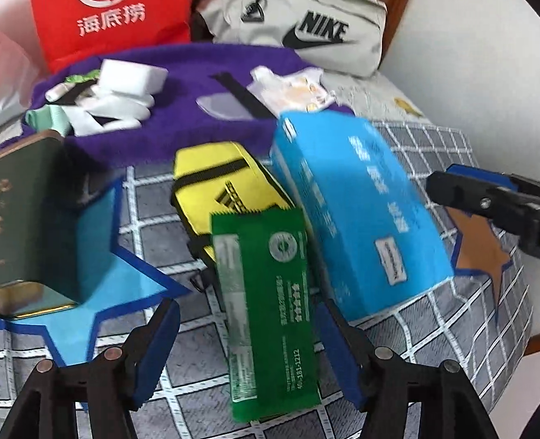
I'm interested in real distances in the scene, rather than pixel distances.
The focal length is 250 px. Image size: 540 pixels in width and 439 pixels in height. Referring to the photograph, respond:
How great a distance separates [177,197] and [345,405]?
0.604ft

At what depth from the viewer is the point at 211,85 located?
0.274 m

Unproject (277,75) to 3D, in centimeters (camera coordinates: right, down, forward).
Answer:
(1.4, -20.1, 31.1)

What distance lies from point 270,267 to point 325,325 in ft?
0.158

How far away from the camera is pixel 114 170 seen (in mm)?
185

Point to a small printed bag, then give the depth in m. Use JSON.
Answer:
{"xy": [294, 92], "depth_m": 0.263}

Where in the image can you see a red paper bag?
(108, 5)

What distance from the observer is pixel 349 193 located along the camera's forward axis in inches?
5.85

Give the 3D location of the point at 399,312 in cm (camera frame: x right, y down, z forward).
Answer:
(10.5, 7.1, 17.3)

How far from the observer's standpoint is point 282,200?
17.9 centimetres

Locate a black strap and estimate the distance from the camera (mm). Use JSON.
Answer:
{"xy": [240, 92], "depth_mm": 272}

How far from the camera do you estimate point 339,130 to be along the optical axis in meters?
0.177

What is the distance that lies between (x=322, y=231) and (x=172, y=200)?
0.336 feet

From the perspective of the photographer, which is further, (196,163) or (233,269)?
(196,163)

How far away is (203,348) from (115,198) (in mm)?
132

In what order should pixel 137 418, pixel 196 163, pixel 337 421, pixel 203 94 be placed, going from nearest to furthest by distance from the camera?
pixel 137 418 < pixel 337 421 < pixel 196 163 < pixel 203 94

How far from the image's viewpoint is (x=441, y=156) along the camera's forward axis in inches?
12.18

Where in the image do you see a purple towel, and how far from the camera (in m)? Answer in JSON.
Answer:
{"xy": [170, 117], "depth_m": 0.227}

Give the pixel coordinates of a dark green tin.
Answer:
(18, 224)

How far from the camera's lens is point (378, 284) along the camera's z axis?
0.122 metres

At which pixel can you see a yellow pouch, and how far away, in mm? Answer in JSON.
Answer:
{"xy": [224, 183], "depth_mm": 178}

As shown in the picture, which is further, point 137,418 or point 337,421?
point 337,421

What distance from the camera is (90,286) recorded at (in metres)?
0.137
